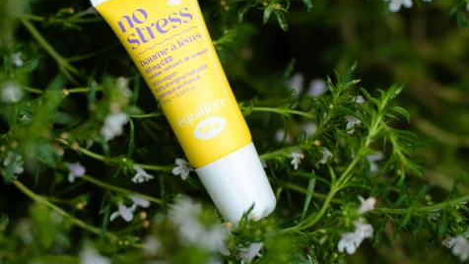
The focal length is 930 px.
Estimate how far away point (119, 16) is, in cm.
22.5
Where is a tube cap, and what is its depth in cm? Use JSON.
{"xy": [238, 184], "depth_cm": 22.7}
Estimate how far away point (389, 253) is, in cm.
31.2
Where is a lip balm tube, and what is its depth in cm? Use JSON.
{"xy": [184, 73], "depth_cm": 22.5}
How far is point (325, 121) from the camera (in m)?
0.23
